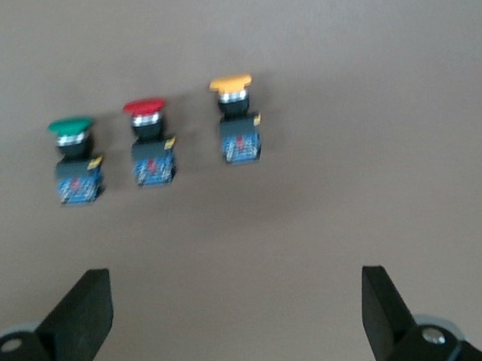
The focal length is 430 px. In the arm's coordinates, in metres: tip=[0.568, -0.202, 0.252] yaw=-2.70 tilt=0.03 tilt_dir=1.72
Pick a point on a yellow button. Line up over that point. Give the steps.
Yellow button: pixel (231, 110)
Where the gripper would land: (252, 146)
Error right in the picture ≈ -0.020 m
Error up in the picture ≈ 0.033 m
Picture right, in the arm's axes = (cos(yaw), sin(yaw)) = (cos(-2.70), sin(-2.70)) = (-0.904, -0.427)
Picture up, in the arm's axes = (-sin(yaw), cos(yaw)) = (0.427, -0.904)
Move = error right × picture right + error up × picture up = -0.020 × (-0.904, -0.427) + 0.033 × (0.427, -0.904) = (0.032, -0.021) m
Target = tip + move = (0.568, -0.202) + (0.032, -0.021) = (0.600, -0.223) m
Distance to move = √(0.032² + (-0.021)²) = 0.038 m
Already lined up (within 0.02 m)? 0.038 ≥ 0.02, so no
